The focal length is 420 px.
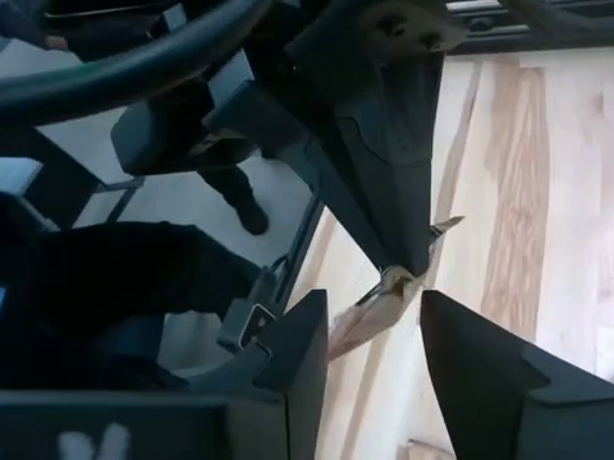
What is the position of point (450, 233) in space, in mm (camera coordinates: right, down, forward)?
(144, 3, 403)

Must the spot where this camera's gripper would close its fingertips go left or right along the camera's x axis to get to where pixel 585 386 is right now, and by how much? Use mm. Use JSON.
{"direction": "right", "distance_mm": 22}

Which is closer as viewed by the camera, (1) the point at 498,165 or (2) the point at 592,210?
(2) the point at 592,210

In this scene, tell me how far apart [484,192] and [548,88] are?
0.528 feet

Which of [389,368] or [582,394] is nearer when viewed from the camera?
[582,394]

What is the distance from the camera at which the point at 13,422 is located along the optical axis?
3.7 centimetres

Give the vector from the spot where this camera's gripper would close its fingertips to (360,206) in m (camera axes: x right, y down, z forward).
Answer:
(-0.001, -0.027, 0.019)

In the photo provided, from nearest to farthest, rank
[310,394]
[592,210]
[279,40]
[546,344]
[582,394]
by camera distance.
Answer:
1. [582,394]
2. [310,394]
3. [279,40]
4. [546,344]
5. [592,210]

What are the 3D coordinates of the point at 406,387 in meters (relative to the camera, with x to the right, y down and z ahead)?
(0.083, 0.133, 0.341)

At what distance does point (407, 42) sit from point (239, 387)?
0.342ft

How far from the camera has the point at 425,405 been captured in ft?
1.076

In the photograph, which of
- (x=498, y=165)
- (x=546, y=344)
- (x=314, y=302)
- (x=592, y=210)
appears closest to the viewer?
(x=314, y=302)

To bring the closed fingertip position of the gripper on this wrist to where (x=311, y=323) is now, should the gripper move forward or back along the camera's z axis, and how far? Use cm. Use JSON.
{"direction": "back", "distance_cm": 2.5}

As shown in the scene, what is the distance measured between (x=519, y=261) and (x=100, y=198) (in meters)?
1.975

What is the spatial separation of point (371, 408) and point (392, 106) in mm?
287

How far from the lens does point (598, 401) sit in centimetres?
4.3

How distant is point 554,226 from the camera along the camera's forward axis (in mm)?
368

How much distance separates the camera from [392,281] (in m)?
0.122

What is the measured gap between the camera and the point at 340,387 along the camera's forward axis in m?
0.360

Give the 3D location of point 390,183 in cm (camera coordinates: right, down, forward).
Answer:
(2.4, -1.3, 11.9)

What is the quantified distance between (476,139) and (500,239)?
5.23 inches

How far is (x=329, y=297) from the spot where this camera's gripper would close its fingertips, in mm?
309

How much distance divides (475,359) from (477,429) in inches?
0.50

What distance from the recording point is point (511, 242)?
14.76 inches

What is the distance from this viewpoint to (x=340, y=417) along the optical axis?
0.347 m

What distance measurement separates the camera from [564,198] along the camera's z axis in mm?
379

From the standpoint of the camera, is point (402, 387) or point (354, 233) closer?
point (354, 233)
